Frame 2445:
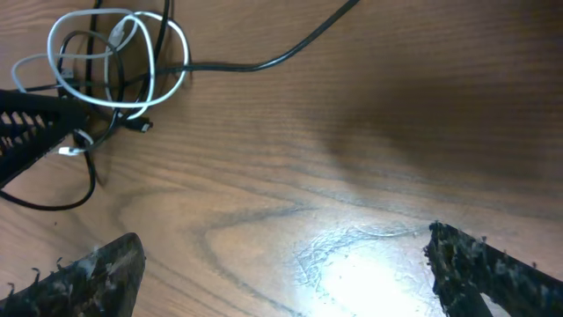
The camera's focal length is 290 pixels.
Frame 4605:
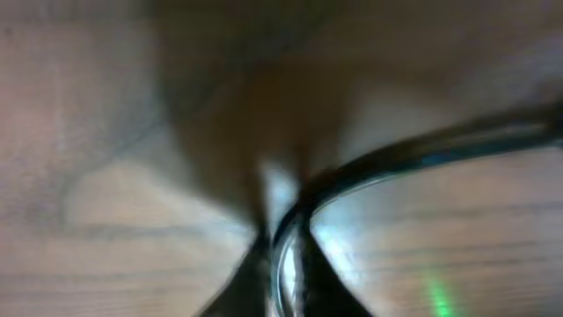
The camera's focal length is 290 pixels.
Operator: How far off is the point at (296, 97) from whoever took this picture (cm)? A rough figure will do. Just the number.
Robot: 7
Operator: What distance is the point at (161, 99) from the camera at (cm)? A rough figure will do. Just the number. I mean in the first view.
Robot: 24
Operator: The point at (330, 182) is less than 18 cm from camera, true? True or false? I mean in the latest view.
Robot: True.
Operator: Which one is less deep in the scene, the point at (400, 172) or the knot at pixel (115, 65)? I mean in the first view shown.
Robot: point at (400, 172)
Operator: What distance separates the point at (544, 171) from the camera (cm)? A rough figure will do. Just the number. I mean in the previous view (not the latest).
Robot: 14
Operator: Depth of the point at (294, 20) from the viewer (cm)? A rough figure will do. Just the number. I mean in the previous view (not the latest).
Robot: 20
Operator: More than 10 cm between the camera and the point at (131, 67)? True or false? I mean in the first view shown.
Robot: True.
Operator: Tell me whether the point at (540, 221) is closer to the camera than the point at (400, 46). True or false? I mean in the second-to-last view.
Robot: True.
